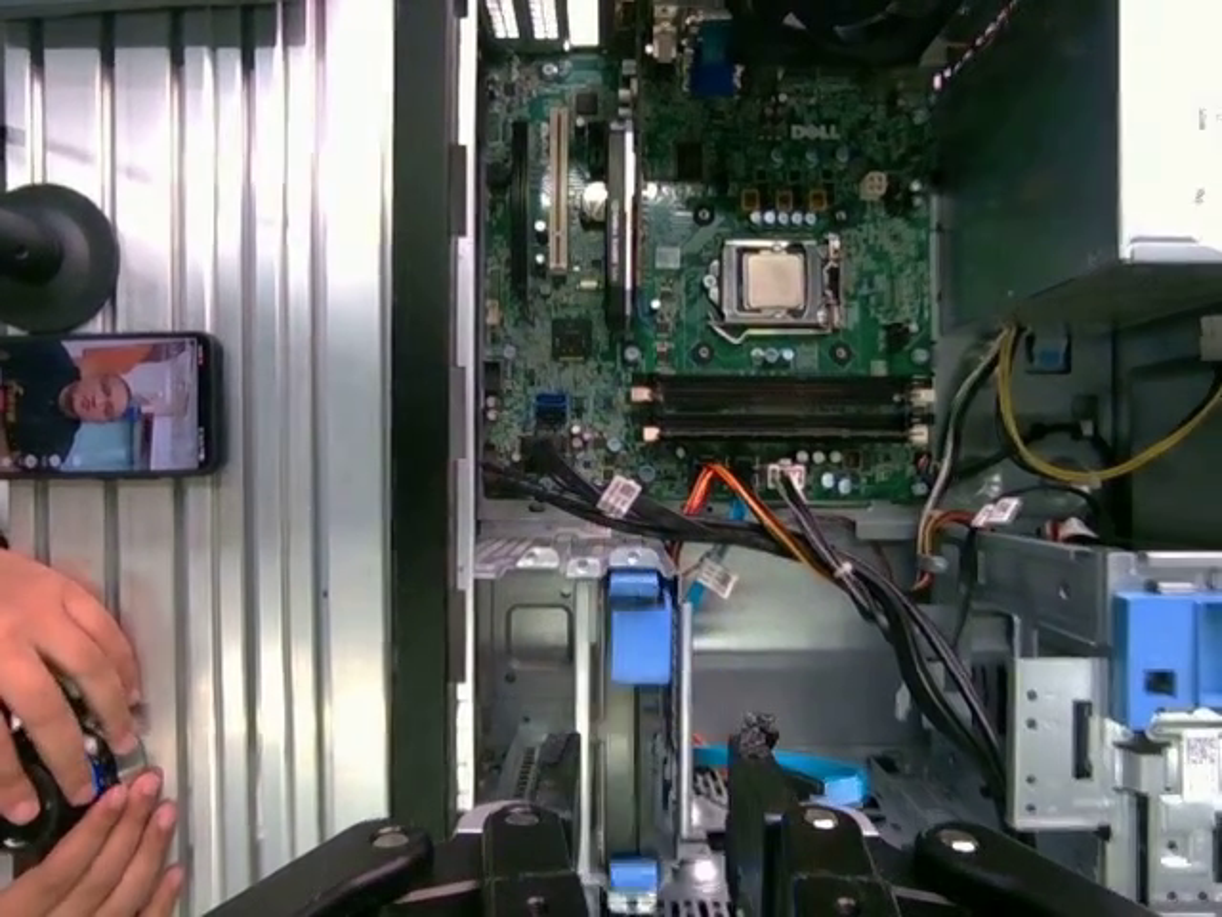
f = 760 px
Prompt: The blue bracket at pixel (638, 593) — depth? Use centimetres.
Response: 26.4 cm

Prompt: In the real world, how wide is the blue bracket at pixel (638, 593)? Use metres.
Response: 0.022 m

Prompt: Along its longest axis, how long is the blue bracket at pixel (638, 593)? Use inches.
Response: 1.6 in

